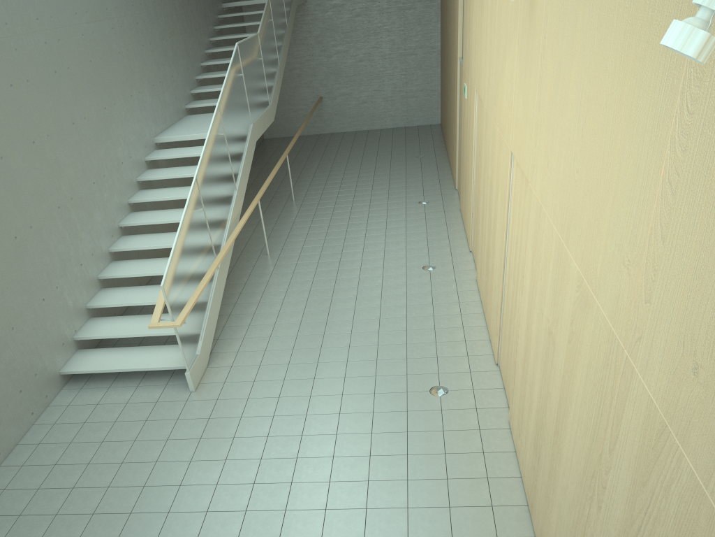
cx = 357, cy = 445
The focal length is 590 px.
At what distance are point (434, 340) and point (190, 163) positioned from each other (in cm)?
669

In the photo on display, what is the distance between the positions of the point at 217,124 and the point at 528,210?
4.86m

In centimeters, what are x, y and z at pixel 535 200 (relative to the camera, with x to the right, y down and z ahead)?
(117, -162, 392)

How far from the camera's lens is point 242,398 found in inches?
238

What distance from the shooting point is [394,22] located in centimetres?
1416

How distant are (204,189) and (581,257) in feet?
17.1

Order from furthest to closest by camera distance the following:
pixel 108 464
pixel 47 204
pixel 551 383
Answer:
pixel 47 204 → pixel 108 464 → pixel 551 383

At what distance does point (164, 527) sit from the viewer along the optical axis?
4.69 meters

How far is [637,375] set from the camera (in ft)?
7.19

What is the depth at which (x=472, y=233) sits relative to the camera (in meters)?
8.33

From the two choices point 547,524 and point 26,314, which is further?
point 26,314

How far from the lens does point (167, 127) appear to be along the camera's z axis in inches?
378

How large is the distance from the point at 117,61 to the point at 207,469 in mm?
6357

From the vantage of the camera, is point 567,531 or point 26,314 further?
point 26,314

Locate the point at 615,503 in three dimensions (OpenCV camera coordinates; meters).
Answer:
(1.08, 0.24, 2.49)

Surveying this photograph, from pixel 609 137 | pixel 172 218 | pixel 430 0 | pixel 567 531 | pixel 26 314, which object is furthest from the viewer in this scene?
pixel 430 0

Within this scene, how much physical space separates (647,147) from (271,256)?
763cm

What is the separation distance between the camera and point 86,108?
23.6 ft

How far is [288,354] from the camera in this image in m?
6.68

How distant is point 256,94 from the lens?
362 inches

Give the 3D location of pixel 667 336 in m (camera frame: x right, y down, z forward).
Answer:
(1.01, -0.36, 1.93)

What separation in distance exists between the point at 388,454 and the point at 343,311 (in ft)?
9.44
